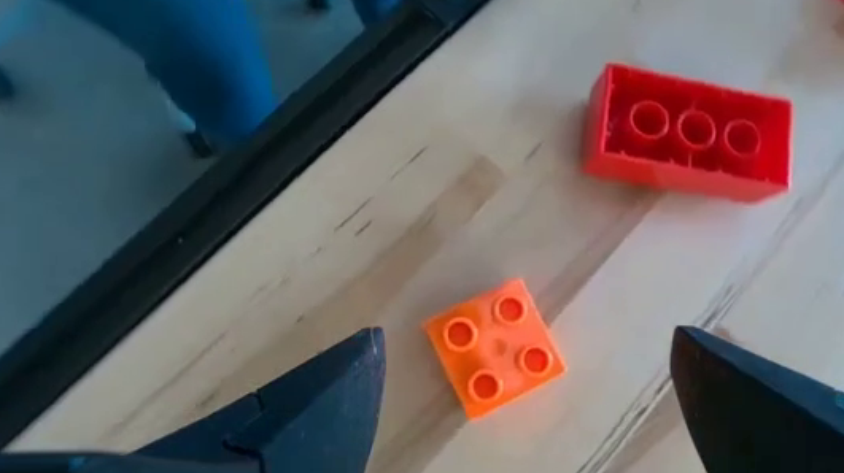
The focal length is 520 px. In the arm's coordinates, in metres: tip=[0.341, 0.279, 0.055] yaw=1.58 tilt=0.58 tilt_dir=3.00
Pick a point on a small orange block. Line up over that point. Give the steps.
Small orange block: at (498, 353)
Spot straight below the gripper: (509, 353)
Error right in the image: about -0.003 m
Error up in the image: about 0.000 m
Image right, in the arm's axes = (cos(yaw), sin(yaw)) = (cos(1.58), sin(1.58)) = (-0.009, 1.000)
Image up, in the arm's axes = (-sin(yaw), cos(yaw)) = (-1.000, -0.009)
Move = error right * image right + error up * image up = -0.003 * (-0.009, 1.000) + 0.000 * (-1.000, -0.009) = (0.000, -0.003) m
Target = tip + move = (0.341, 0.279) + (0.000, -0.003) = (0.341, 0.276) m
Distance to move = sqrt(0.000^2 + (-0.003)^2) = 0.003 m
Lined up before moving (within 0.02 m)? 0.003 < 0.02, so yes
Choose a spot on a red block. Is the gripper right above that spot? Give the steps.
Red block: at (685, 134)
Spot straight below the gripper: (509, 353)
Error right in the image: about 0.061 m
Error up in the image: about 0.071 m
Image right, in the arm's axes = (cos(yaw), sin(yaw)) = (cos(1.58), sin(1.58)) = (-0.009, 1.000)
Image up, in the arm's axes = (-sin(yaw), cos(yaw)) = (-1.000, -0.009)
Move = error right * image right + error up * image up = 0.061 * (-0.009, 1.000) + 0.071 * (-1.000, -0.009) = (-0.072, 0.060) m
Target = tip + move = (0.341, 0.279) + (-0.072, 0.060) = (0.269, 0.339) m
Distance to move = sqrt((-0.072)^2 + 0.060^2) = 0.094 m
Lined up (within 0.02 m)? 0.094 >= 0.02, so no
